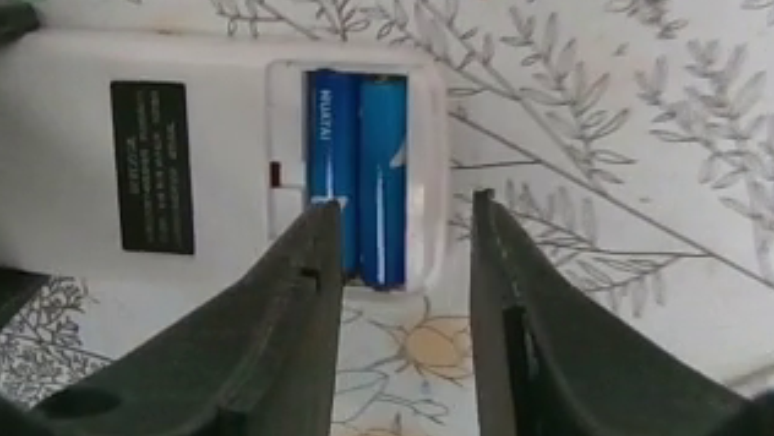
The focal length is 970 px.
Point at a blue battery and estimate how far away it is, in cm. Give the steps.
Location: (383, 96)
Edges: (382, 77), (382, 287)
Size in the image = 287 - 77 = 210 px
Real size ≈ 4.4 cm
Depth = focal length · real size / size in the image = 970 · 4.4 / 210 = 20.3 cm
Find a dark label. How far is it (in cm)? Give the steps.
Location: (150, 109)
Edges: (148, 84), (159, 250)
Size in the image = √((159 - 148)² + (250 - 84)²) = 166 px
Real size ≈ 3.6 cm
Depth = focal length · real size / size in the image = 970 · 3.6 / 166 = 21.0 cm
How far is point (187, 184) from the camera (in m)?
0.20
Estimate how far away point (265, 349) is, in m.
0.09
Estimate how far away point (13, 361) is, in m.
0.25
